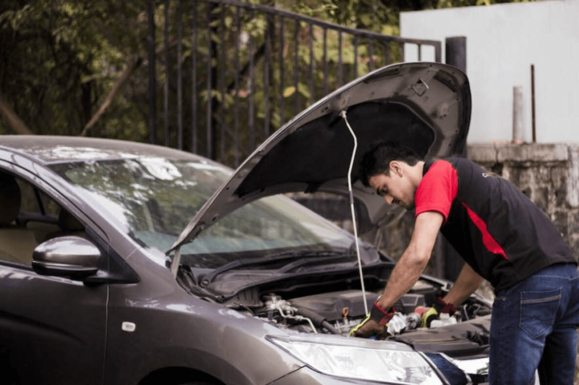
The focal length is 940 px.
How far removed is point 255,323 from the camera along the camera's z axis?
149 inches

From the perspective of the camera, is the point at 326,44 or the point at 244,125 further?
the point at 244,125

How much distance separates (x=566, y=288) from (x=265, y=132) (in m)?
4.55

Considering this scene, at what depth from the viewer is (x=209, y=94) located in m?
8.70

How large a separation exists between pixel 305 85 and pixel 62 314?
508 cm

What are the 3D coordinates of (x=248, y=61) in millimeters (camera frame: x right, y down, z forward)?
(-428, -1353, 9703)

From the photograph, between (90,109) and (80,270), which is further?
(90,109)

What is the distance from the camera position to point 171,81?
10.5 m

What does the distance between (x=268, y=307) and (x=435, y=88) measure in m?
1.34

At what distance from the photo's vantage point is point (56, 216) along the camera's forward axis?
6082mm

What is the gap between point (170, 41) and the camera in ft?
33.0

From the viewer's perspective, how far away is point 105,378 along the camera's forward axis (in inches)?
161

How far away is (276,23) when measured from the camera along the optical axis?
31.7 ft

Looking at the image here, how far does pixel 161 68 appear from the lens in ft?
35.8

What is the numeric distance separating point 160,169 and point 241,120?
4521 millimetres

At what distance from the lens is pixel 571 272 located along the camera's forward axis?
12.8ft

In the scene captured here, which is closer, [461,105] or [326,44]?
[461,105]

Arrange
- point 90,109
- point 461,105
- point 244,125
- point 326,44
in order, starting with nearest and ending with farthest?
1. point 461,105
2. point 326,44
3. point 244,125
4. point 90,109

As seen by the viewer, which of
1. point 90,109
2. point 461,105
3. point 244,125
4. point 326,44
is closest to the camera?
point 461,105

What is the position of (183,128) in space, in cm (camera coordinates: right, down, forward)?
(-117, -71, 1034)

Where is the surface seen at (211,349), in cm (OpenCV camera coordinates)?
(-31, 63, 375)

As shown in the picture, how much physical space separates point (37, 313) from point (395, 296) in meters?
1.66

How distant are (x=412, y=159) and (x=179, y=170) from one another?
1.68 meters
